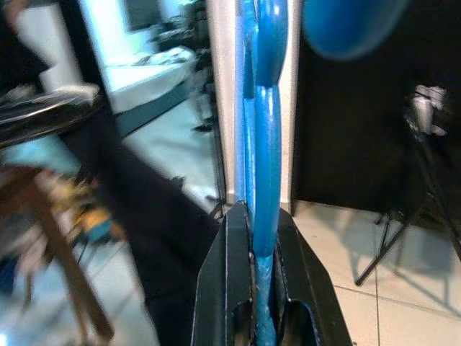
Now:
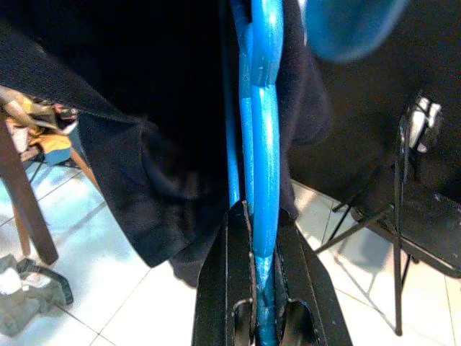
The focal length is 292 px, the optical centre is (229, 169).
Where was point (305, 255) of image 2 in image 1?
on the gripper
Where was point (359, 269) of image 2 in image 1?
[427, 278]
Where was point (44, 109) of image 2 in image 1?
[83, 189]
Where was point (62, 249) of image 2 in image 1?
[117, 323]
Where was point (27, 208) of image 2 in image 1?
[80, 284]
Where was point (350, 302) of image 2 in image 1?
[427, 315]
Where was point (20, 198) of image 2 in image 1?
[73, 275]
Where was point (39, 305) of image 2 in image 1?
out of view
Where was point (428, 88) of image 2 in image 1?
[424, 78]
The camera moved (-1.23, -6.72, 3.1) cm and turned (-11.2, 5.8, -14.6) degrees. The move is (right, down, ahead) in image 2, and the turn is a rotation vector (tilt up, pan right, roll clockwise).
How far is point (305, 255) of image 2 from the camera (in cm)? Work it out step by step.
Same point in image 1: it moves with the camera, so can't triangulate
Depth by eye ≈ 7.7 cm
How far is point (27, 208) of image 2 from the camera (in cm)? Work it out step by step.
Same point in image 1: (80, 284)
Lens distortion: small
Without the rotation = (80, 284) rotated by (11.2, -5.8, 14.6) degrees = (31, 183)
Shift in y = 183 - 208 = -25 px
Pixels from centre = 183 - 169 = 14 px
Depth = (focal length * move down - pixels from centre * move ahead) / shift = (292 * (-6.72) - 14 * 3.1) / (-25) = (-1962.24 - 43.4) / (-25) = -2005.64 / (-25) = 80.2 cm
